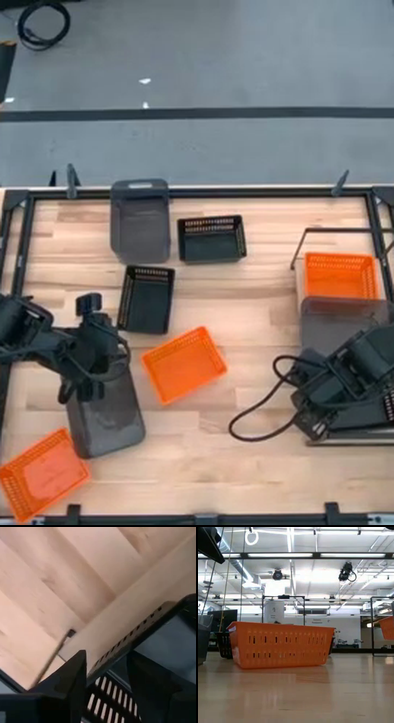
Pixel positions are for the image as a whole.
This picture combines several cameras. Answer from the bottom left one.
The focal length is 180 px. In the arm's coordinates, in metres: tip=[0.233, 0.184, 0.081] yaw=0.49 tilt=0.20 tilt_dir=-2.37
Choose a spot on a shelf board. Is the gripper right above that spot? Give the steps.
Shelf board: at (159, 604)
Spot straight below the gripper: (115, 624)
Gap right in the picture: about 0.034 m
Gap up in the picture: about 0.019 m
Picture right, in the arm's axes = (cos(yaw), sin(yaw)) = (cos(0.49), sin(0.49)) = (0.882, 0.471)
Picture up, in the arm's axes = (-sin(yaw), cos(yaw)) = (-0.471, 0.882)
Move = gap right * picture right + gap up * picture up = 0.034 * (0.882, 0.471) + 0.019 * (-0.471, 0.882) = (0.021, 0.033) m
Target = tip + move = (0.233, 0.184) + (0.021, 0.033) = (0.254, 0.217) m
Length of the move = sqrt(0.021^2 + 0.033^2) = 0.039 m
Lined up (within 0.02 m)? 0.039 >= 0.02, so no
